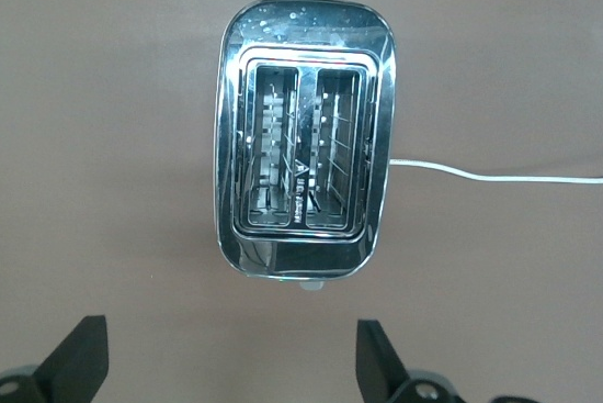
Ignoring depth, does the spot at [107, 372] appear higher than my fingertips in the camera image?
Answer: No.
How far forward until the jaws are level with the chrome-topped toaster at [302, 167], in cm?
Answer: 21.2 centimeters from the fingertips.
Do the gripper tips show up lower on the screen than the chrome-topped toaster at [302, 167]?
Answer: Yes.
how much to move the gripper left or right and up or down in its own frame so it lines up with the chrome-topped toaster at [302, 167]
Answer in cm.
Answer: The gripper should go 4.6 centimeters right and 4.1 centimeters up.
